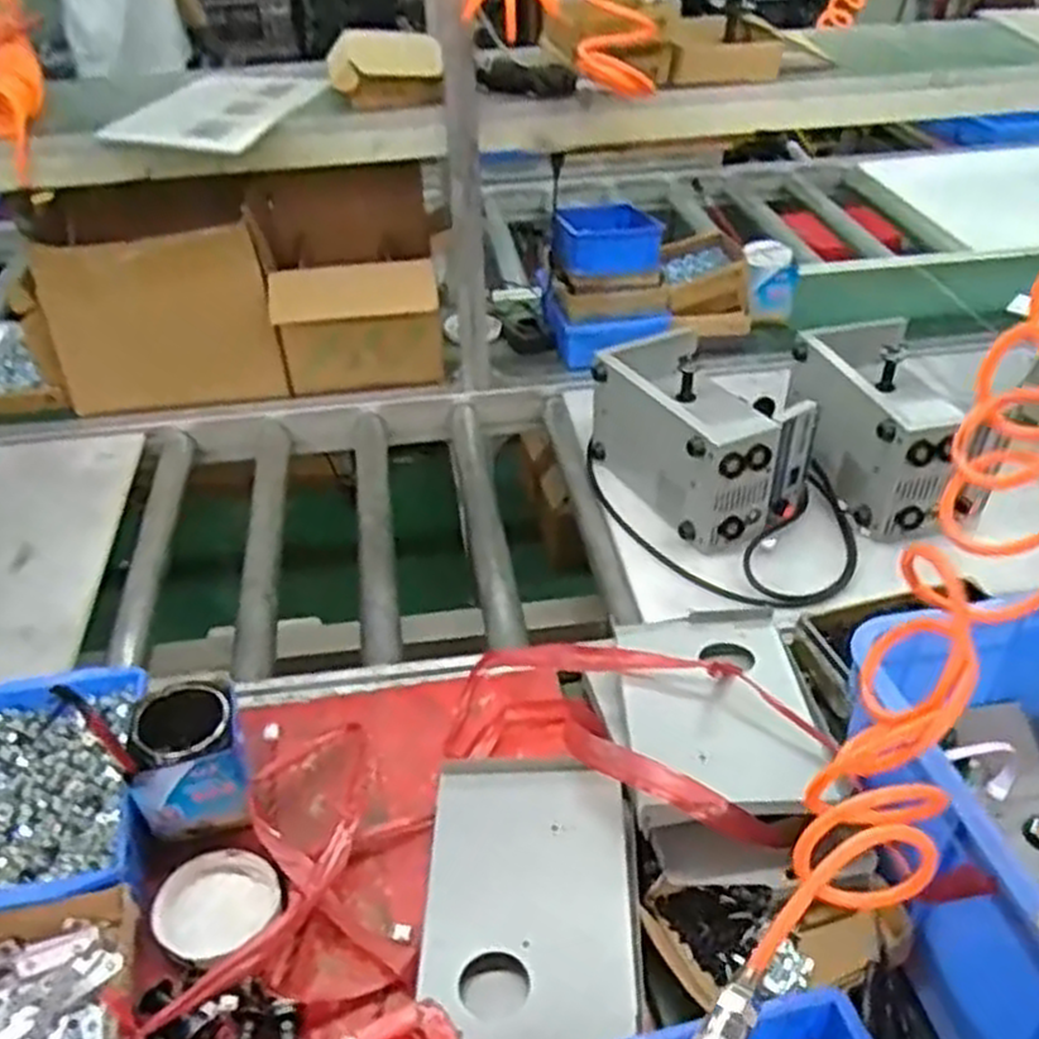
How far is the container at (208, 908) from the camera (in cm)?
79.3
